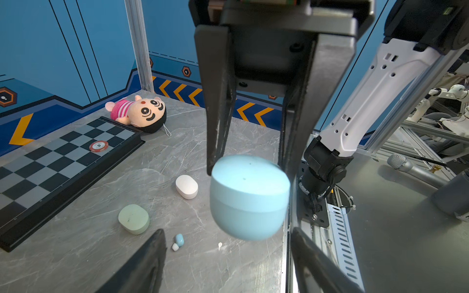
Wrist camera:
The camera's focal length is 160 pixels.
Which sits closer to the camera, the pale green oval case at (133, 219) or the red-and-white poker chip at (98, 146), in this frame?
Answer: The pale green oval case
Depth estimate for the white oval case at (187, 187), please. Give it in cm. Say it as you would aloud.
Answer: Thirty-eight centimetres
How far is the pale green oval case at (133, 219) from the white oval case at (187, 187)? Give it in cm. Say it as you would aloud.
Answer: Twelve centimetres
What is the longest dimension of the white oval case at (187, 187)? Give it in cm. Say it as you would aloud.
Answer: Six centimetres
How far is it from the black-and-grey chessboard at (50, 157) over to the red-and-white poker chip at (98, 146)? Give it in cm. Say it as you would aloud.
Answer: Nine centimetres
